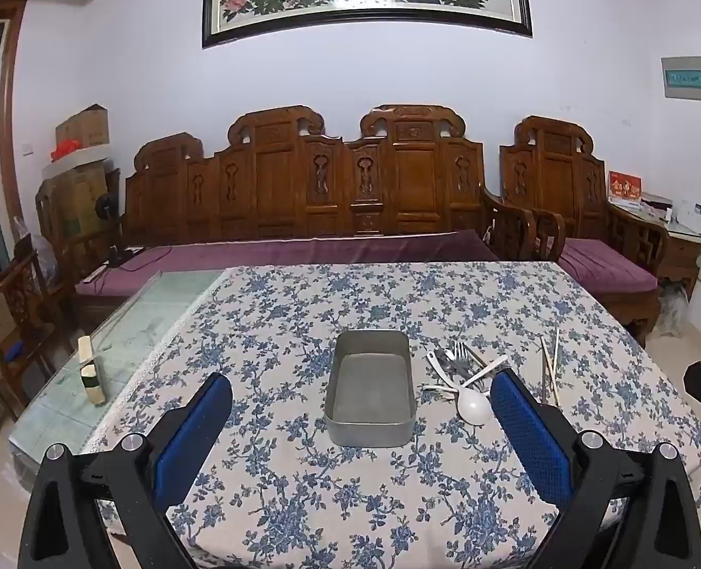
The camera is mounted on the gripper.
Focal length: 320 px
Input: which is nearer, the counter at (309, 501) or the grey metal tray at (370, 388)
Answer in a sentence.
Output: Of the counter at (309, 501) and the grey metal tray at (370, 388), the lower depth value goes to the counter.
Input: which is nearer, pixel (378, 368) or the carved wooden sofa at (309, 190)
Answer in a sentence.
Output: Of pixel (378, 368) and the carved wooden sofa at (309, 190), the lower depth value goes to pixel (378, 368).
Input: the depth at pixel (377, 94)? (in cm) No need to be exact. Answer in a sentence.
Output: Pixel (377, 94) has a depth from the camera of 139 cm.
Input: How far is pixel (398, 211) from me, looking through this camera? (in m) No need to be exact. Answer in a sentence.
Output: Pixel (398, 211) has a depth from the camera of 1.52 m.
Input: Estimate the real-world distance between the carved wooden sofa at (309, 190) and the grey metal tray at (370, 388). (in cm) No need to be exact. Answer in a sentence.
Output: In the real scene, the carved wooden sofa at (309, 190) and the grey metal tray at (370, 388) are separated by 124 cm, point to point.
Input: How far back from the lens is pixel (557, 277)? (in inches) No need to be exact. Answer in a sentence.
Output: The camera sees pixel (557, 277) at a depth of 32 in.
